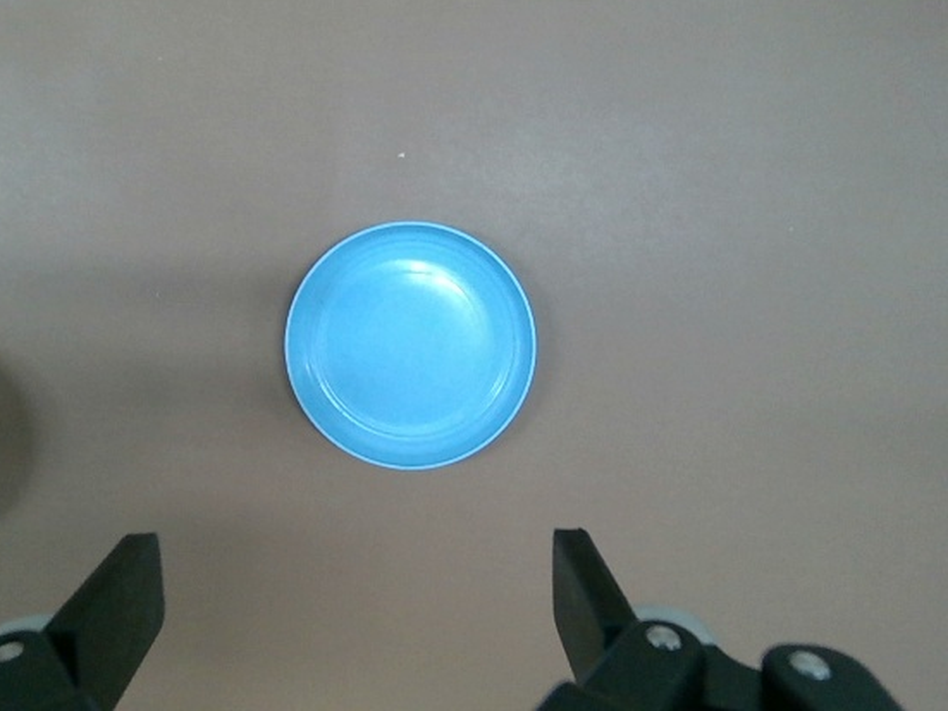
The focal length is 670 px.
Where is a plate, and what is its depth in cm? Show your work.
Pixel: (410, 324)
Edges: (286, 346), (535, 346)
Size in the image = 535 − 286 = 249 px
Physical size ≈ 19.7 cm
Depth = focal length × physical size / size in the image = 670 × 19.7 / 249 = 53.0 cm
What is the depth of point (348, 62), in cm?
52.7
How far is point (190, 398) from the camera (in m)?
0.559
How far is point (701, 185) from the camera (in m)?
0.526
